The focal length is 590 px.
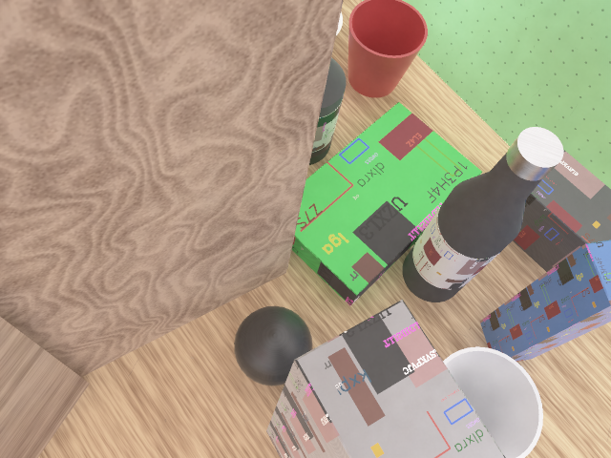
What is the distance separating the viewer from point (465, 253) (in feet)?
1.502

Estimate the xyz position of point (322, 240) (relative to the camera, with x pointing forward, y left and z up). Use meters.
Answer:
(0.543, -0.015, -0.011)

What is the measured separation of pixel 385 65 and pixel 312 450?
1.349 ft

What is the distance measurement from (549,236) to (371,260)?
17.1 cm

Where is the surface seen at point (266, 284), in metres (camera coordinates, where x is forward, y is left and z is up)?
(0.556, 0.037, -0.053)

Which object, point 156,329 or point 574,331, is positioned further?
point 156,329

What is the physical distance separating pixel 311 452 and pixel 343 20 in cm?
54.0

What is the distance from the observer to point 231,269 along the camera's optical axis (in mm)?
473

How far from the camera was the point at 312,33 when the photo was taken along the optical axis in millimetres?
263

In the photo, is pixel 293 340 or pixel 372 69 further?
pixel 372 69

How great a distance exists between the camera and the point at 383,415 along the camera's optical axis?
233 mm

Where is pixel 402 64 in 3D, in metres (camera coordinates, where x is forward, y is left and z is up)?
(0.599, -0.099, 0.168)

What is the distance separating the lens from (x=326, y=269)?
1.762 feet

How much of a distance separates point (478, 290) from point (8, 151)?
0.460 meters

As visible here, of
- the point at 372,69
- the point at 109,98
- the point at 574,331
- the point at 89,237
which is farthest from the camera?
the point at 372,69

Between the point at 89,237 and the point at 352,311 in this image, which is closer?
the point at 89,237

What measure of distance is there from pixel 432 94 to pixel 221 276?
13.67 inches

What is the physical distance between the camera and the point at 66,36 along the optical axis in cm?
19.4

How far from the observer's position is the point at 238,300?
547 millimetres

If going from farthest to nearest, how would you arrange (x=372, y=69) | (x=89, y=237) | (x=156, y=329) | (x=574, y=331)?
(x=372, y=69) > (x=156, y=329) > (x=574, y=331) > (x=89, y=237)

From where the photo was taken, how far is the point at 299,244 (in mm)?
548

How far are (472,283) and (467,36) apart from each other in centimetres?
58.8

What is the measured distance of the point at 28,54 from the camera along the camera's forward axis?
0.192 m
